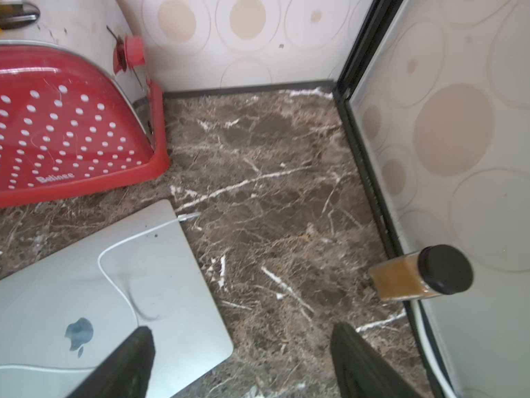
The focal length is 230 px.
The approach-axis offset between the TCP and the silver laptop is one hundred twenty millimetres.
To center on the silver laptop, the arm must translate left.
